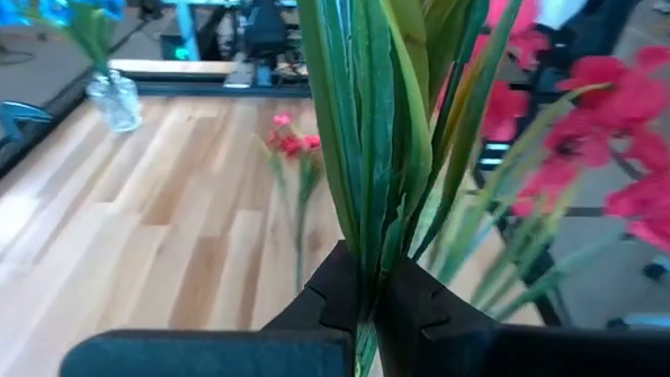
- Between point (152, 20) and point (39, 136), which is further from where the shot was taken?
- point (152, 20)
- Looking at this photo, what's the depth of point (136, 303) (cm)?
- 39.4 centimeters
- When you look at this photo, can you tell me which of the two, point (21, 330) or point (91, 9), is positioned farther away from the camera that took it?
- point (91, 9)
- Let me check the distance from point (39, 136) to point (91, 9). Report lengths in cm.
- 27.0 centimeters
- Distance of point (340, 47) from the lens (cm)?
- 8.3 centimeters
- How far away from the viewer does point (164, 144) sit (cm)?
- 62.9 centimeters
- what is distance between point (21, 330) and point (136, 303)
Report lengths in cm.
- 10.9 centimeters
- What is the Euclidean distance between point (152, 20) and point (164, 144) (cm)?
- 384.6 centimeters
